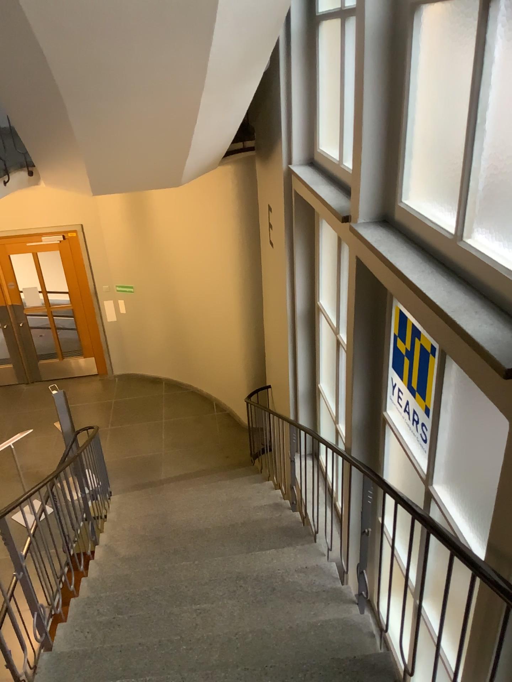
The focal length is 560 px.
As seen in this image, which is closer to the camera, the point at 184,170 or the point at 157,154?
the point at 157,154

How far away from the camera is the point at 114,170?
4312 millimetres

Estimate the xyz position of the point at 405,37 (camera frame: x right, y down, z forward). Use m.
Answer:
(0.67, -1.31, 2.50)

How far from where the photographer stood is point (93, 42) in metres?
2.50

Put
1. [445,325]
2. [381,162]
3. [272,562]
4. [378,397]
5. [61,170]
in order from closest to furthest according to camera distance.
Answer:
[445,325] → [381,162] → [378,397] → [272,562] → [61,170]

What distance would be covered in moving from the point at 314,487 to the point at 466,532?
1.66 meters

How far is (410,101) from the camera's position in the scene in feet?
8.28

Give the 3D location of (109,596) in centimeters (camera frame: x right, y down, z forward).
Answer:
(-86, 156, 334)

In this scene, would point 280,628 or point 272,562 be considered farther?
point 272,562

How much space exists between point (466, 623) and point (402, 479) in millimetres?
1098

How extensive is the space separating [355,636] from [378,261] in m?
1.76

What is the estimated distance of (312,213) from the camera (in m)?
4.45

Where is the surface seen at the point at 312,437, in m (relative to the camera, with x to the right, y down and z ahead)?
(0.42, 0.75, 4.11)

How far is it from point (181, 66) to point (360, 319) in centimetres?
166

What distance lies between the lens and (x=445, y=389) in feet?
8.16

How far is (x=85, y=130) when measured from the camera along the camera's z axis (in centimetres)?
343

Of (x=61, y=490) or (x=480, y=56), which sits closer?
(x=480, y=56)

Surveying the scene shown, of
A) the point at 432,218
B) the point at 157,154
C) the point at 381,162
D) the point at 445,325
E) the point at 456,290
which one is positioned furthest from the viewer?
the point at 157,154

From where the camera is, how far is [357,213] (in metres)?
2.93

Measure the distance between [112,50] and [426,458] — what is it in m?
2.43

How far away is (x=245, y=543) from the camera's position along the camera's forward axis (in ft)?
13.3

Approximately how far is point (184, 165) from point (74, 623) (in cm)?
328

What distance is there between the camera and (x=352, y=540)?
3.15 m
